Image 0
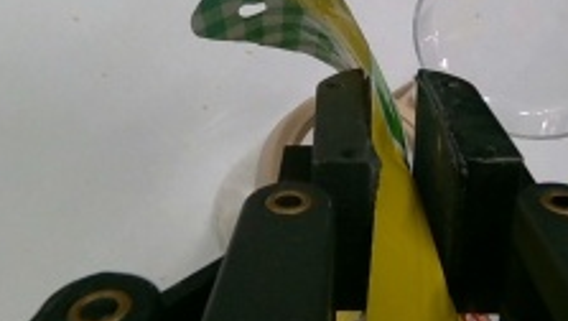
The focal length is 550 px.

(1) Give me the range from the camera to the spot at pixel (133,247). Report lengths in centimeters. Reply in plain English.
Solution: Roughly 26.9 centimetres from the viewpoint.
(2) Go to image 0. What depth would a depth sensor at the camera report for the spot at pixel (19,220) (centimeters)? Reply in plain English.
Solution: About 25.6 centimetres.
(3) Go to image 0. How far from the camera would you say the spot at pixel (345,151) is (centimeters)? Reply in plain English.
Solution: The camera is 8.3 centimetres from the spot at pixel (345,151).
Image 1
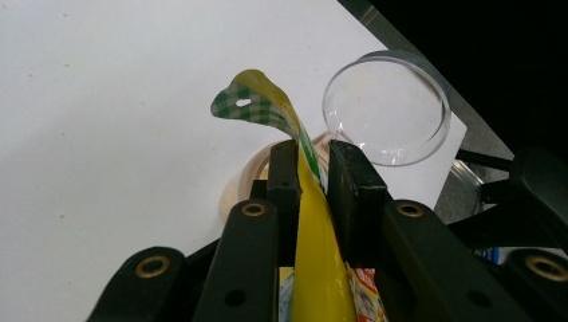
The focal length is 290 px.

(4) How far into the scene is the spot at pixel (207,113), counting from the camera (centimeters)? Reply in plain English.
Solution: 29.4 centimetres or so.
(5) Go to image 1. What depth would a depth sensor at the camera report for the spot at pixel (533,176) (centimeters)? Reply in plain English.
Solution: 35.9 centimetres.
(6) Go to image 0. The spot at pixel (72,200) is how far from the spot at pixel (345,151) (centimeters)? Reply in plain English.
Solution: Best guess: 21.1 centimetres.
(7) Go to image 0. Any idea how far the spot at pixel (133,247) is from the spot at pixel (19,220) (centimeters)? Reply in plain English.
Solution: About 5.0 centimetres.
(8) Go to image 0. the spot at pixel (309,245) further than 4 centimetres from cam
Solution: yes
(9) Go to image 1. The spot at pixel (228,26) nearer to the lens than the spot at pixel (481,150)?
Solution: yes
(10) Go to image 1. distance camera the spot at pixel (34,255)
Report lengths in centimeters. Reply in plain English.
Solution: About 21.4 centimetres from the camera.
